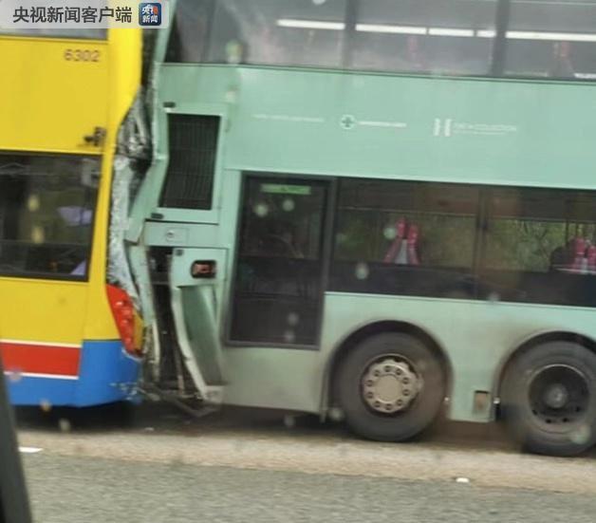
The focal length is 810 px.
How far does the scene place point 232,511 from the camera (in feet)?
14.8

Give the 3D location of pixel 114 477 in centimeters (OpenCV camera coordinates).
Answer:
(-115, 135, 507)

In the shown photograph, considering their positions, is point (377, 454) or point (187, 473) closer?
point (187, 473)

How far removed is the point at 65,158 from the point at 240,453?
2.69m

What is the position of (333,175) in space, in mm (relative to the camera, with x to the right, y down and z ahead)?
(292, -708, 6645)

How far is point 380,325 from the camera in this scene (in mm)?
6637

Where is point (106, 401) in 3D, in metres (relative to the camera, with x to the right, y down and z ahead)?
(-1.51, 1.10, 6.39)

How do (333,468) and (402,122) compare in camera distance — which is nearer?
(333,468)

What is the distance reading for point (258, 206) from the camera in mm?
6711

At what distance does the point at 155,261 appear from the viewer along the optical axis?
21.9ft

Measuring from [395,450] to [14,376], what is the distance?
3.04 m

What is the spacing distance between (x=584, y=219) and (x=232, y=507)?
3714 mm

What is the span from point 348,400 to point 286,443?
2.03 ft

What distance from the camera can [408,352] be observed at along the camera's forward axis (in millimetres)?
6602

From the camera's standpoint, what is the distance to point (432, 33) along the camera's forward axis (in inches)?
260

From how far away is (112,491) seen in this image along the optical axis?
188 inches

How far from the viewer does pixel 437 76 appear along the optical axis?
658cm

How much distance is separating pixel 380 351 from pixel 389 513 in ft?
7.24

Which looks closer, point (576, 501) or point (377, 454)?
point (576, 501)

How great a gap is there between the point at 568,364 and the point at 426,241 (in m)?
1.50

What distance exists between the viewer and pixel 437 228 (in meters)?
6.62
